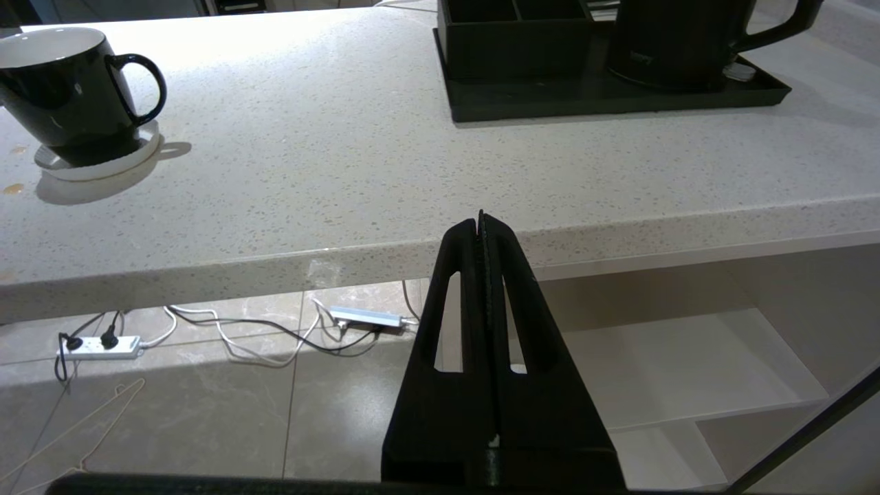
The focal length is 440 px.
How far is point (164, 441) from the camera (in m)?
1.124
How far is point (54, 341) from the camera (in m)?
1.329
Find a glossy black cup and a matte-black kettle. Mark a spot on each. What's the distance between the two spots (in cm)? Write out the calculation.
Glossy black cup: at (65, 95), depth ≈ 34.0 cm
Matte-black kettle: at (679, 38), depth ≈ 44.0 cm
Gap across the image ≈ 54.5 cm
Depth gap = 44.0 − 34.0 = 10.0 cm
Distance = √(gap across the image² + depth gap²) = √(54.5² + 10.0²) = 55.4 cm
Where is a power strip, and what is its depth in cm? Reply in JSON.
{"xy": [126, 349], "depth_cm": 129.5}
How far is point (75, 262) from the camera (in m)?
0.308
